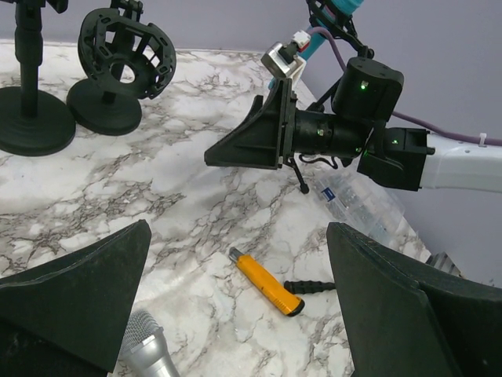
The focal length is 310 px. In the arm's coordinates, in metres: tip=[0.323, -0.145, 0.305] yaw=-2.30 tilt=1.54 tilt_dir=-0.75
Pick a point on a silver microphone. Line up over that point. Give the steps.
Silver microphone: at (143, 349)
Spot straight below the gripper: (122, 344)
Gap right in the picture ~ 0.016 m
Gap up in the picture ~ -0.012 m
Picture right, in the arm's axes = (cos(yaw), sin(yaw)) = (cos(-2.30), sin(-2.30)) = (-0.666, -0.746)
Picture up, in the arm's axes = (-sin(yaw), cos(yaw)) = (0.746, -0.666)
Move = gap right * picture right + gap up * picture up = 0.016 * (-0.666, -0.746) + (-0.012) * (0.746, -0.666) = (-0.020, -0.004) m
New position = tip + move = (0.323, -0.145) + (-0.020, -0.004) = (0.303, -0.149) m
Length of the move = sqrt((-0.020)**2 + (-0.004)**2) = 0.02040 m
Lined up already (within 0.02 m)? 0.02040 >= 0.02, so no
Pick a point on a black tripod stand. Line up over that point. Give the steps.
Black tripod stand: at (37, 123)
Spot straight below the gripper: (122, 344)
Gap right in the picture ~ -0.178 m
Gap up in the picture ~ 0.243 m
Picture right, in the arm's axes = (cos(yaw), sin(yaw)) = (cos(-2.30), sin(-2.30)) = (-0.666, -0.746)
Picture up, in the arm's axes = (-sin(yaw), cos(yaw)) = (0.746, -0.666)
Move = gap right * picture right + gap up * picture up = -0.178 * (-0.666, -0.746) + 0.243 * (0.746, -0.666) = (0.300, -0.029) m
New position = tip + move = (0.323, -0.145) + (0.300, -0.029) = (0.623, -0.174) m
Length of the move = sqrt(0.300**2 + (-0.029)**2) = 0.301 m
Lined up already (within 0.02 m)? 0.301 >= 0.02, so no
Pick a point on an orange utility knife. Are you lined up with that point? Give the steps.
Orange utility knife: at (290, 304)
Spot straight below the gripper: (122, 344)
Gap right in the picture ~ 0.223 m
Gap up in the picture ~ 0.075 m
Picture right, in the arm's axes = (cos(yaw), sin(yaw)) = (cos(-2.30), sin(-2.30)) = (-0.666, -0.746)
Picture up, in the arm's axes = (-sin(yaw), cos(yaw)) = (0.746, -0.666)
Move = gap right * picture right + gap up * picture up = 0.223 * (-0.666, -0.746) + 0.075 * (0.746, -0.666) = (-0.093, -0.216) m
New position = tip + move = (0.323, -0.145) + (-0.093, -0.216) = (0.230, -0.361) m
Length of the move = sqrt((-0.093)**2 + (-0.216)**2) = 0.235 m
Lined up (within 0.02 m)? 0.235 >= 0.02, so no
